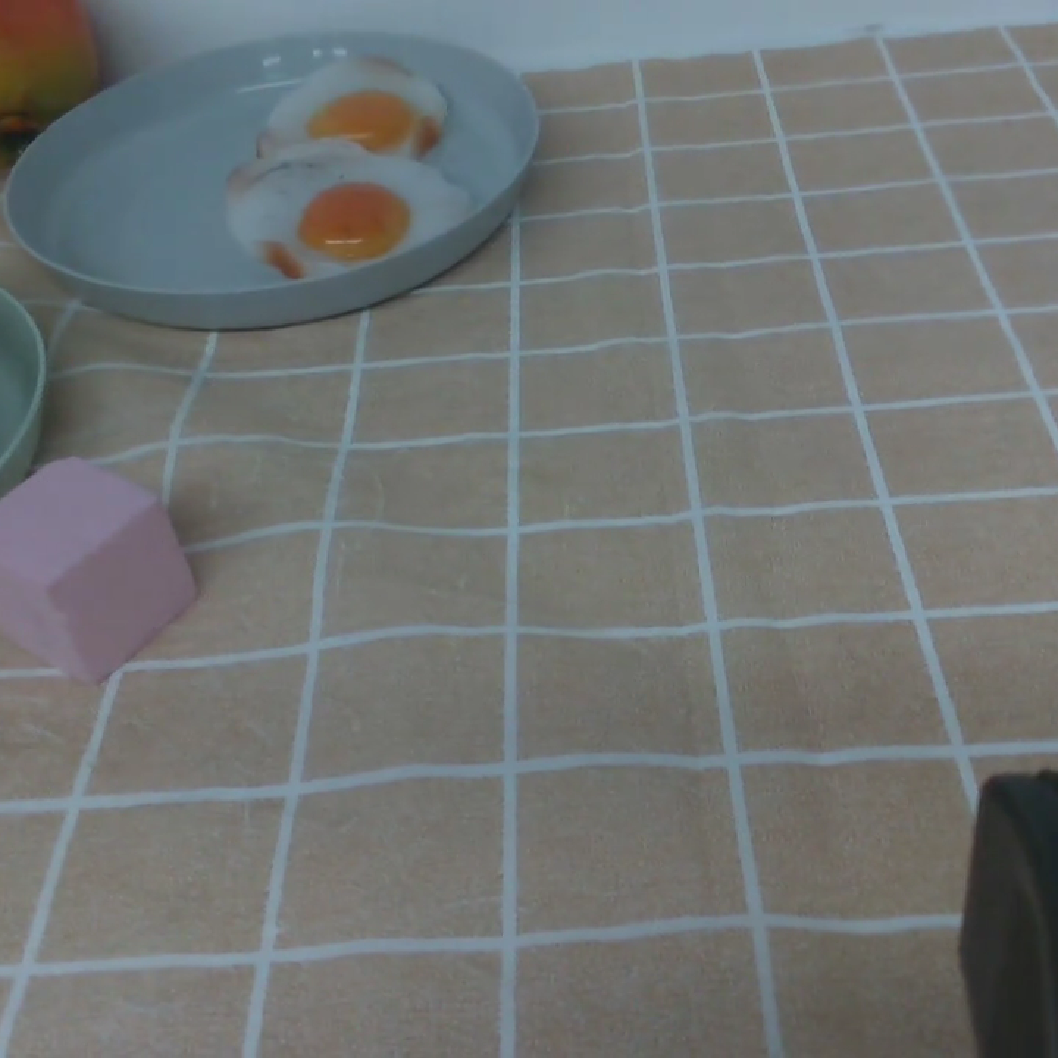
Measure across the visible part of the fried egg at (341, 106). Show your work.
Actual span ≈ 7.0 cm
Endpoints: (275, 106), (447, 107)
Apparent span = √((447 − 275)² + (107 − 106)²) = 172 px
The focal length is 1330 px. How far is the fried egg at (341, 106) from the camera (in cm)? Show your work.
Distance = focal length × actual span ÷ apparent span = 1330 × 7.0 ÷ 172 = 54.1 cm
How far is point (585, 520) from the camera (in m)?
0.343
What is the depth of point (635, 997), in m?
0.247
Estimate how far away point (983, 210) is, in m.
0.433
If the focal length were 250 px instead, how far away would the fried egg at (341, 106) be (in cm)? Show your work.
Distance = focal length × actual span ÷ apparent span = 250 × 7.0 ÷ 172 = 10.2 cm
